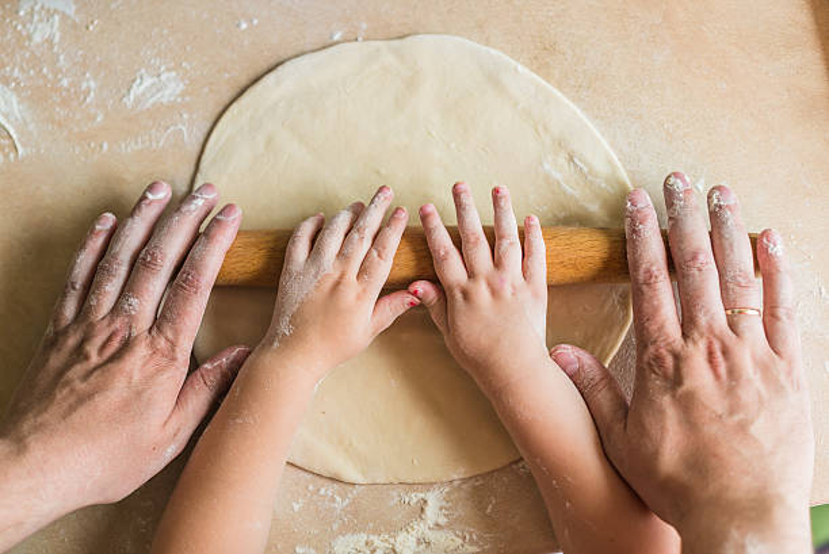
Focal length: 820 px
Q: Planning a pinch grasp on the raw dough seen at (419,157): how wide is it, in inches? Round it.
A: Probably around 11 inches.
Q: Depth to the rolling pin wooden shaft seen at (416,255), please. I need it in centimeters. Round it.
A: It's 47 centimeters away.
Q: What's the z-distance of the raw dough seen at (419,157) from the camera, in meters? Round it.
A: That's 0.50 meters.
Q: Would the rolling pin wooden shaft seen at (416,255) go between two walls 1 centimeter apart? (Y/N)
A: N
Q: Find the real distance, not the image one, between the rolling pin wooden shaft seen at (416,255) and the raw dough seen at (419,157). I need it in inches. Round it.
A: Somewhere around 3 inches.
